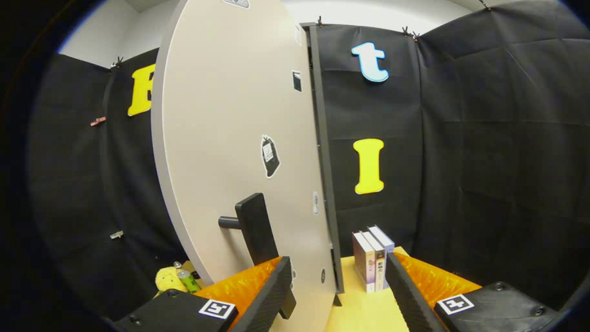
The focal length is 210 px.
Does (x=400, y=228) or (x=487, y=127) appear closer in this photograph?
(x=487, y=127)

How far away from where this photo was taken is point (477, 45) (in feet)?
1.610

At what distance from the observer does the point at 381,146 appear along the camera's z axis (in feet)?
3.214

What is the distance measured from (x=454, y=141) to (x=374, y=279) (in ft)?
2.588

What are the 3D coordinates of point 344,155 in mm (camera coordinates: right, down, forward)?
(235, -59, 992)

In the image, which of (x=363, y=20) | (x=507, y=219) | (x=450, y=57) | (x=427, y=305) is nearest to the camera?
(x=427, y=305)

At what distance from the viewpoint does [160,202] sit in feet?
2.881

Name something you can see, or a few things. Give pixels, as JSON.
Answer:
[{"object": "yellow wooden table", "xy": [363, 328]}, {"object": "black handle", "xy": [256, 231]}]

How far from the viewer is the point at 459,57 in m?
0.617

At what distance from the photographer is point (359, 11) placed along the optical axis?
88.3 centimetres

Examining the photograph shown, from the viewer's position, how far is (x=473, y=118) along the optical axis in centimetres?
64.7

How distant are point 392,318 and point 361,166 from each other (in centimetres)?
78.7

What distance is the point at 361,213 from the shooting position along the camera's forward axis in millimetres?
1038

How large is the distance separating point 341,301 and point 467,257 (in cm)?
70.0

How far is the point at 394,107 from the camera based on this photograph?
37.16 inches

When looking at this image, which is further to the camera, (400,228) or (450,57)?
(400,228)

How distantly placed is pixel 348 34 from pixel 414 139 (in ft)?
2.434

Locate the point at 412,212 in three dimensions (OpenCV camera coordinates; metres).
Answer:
(0.654, 0.308, 1.032)
